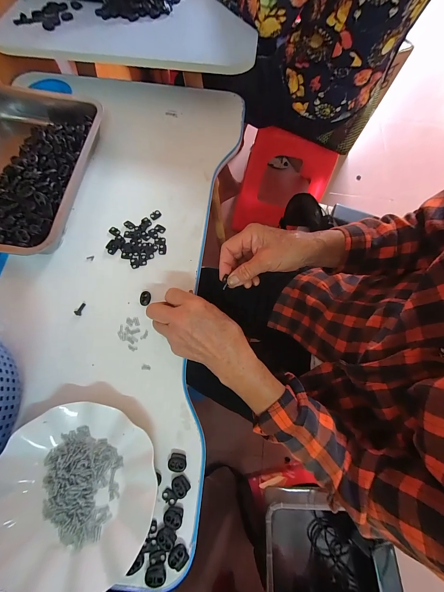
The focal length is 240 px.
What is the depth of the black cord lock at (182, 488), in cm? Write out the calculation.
Edge pixels: (181, 474), (181, 499)
Real size: about 2.8 cm
Size in pixels = 499 - 474 = 25 px
Distance = focal length * real size / size in pixels = 240 * 2.8 / 25 = 26.9 cm
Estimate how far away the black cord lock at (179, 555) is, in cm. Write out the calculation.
Edge pixels: (185, 546), (170, 568)
Real size: about 2.9 cm
Size in pixels = sqrt((185 - 170)^2 + (568 - 546)^2) = 27 px
Distance = focal length * real size / size in pixels = 240 * 2.9 / 27 = 25.8 cm
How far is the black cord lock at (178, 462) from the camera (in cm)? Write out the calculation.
Edge pixels: (177, 452), (177, 473)
Real size: about 2.5 cm
Size in pixels = 473 - 452 = 21 px
Distance = focal length * real size / size in pixels = 240 * 2.5 / 21 = 28.6 cm
